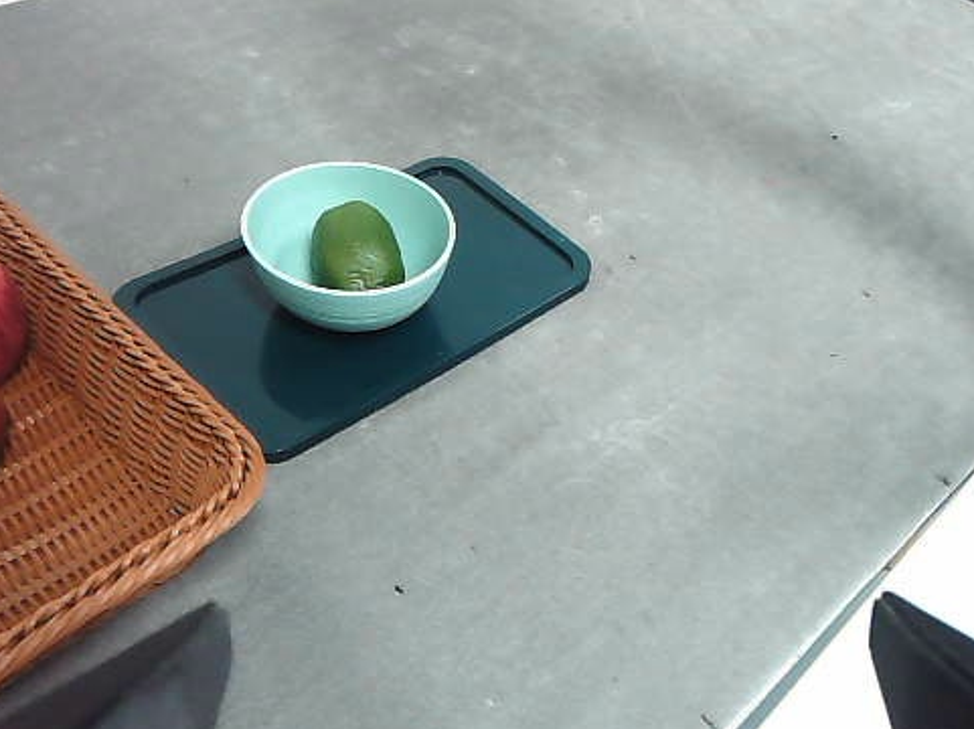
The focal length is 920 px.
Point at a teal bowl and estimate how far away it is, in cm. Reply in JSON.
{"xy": [280, 213], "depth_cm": 55.2}
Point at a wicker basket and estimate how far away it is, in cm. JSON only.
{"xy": [126, 470], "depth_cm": 46.3}
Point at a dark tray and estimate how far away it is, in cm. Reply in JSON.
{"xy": [298, 381], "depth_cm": 52.6}
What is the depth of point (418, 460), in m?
0.503
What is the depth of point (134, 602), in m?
0.427
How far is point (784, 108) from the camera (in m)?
0.804
